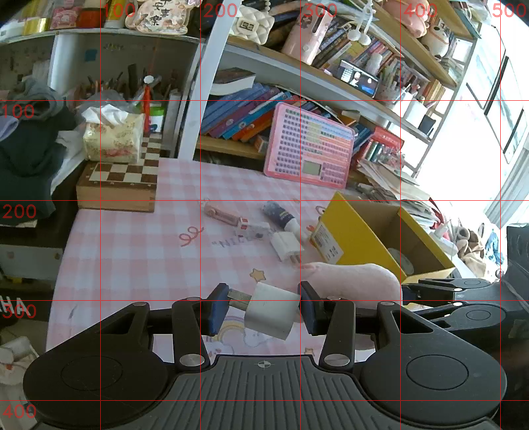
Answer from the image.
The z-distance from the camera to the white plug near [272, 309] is 5.0 inches.
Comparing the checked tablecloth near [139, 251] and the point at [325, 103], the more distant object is the point at [325, 103].
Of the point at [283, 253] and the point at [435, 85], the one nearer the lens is the point at [283, 253].
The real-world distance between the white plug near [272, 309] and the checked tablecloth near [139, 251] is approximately 10.8 inches.
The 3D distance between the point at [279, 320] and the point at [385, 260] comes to 10.8 inches.
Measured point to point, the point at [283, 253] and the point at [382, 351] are 14.1 inches apart.
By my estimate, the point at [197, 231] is 16.0 inches from the camera.
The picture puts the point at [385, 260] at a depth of 13.4 inches.
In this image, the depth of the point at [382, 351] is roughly 2.4 inches.
